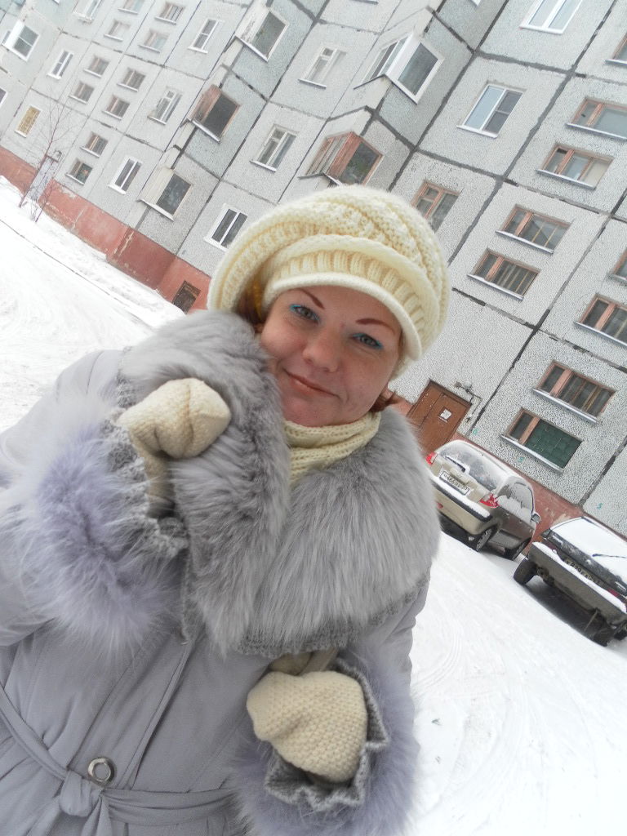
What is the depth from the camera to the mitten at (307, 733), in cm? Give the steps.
Edge pixels: (248, 713), (367, 713)
True size parallel to the image plane ≈ 10.8 cm
Apparent size = 367 − 248 = 119 px
Focal length ≈ 680 px
Depth = focal length × true size / apparent size = 680 × 10.8 / 119 = 61.7 cm
